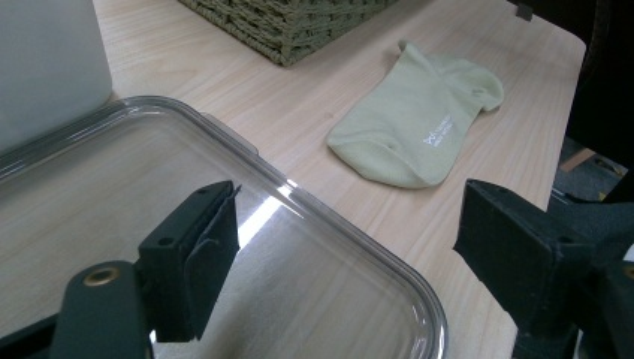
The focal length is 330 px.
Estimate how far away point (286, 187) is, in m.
0.175
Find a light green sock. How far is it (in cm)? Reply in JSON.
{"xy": [396, 138], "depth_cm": 21.6}
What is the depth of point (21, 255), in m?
0.127
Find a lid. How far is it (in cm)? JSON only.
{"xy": [322, 298], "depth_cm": 14.4}
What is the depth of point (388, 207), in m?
0.184
